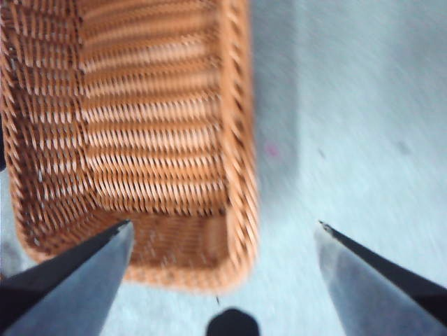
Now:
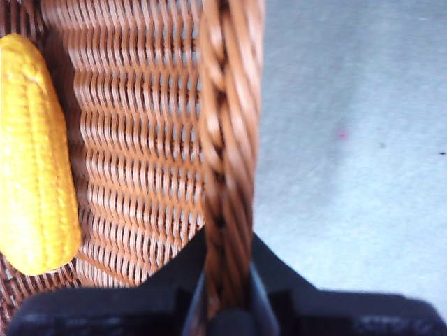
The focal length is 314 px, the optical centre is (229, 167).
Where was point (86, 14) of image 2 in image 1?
out of view
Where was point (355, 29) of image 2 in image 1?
[254, 25]
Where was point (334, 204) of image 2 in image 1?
[282, 234]
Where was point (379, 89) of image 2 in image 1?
[299, 87]
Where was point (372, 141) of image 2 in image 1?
[307, 151]
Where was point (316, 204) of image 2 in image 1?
[260, 237]
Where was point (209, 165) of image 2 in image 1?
moved
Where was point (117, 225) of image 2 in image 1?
out of view
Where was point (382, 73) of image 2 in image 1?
[298, 66]
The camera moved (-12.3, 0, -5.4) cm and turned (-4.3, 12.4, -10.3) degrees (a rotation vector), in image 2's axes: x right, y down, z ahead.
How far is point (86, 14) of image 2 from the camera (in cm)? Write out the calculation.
Same point in image 1: out of view, so can't triangulate
Depth: about 18.5 cm
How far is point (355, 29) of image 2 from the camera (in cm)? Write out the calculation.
Same point in image 1: (254, 25)
Lens distortion: small
With the camera's turn undone = (254, 25) rotated by (4.3, -12.4, 10.3) degrees = (214, -3)
Parallax in x = 214 - 355 = -141 px
Pixels from centre = 214 - 229 = -15 px
Depth = (focal length * move right - pixels from centre * move ahead) / parallax = (314 * (-12.3) - (-15) * (-5.4)) / (-141) = (-3862.2 - 81) / (-141) = -3943.2 / (-141) = 28.0 cm
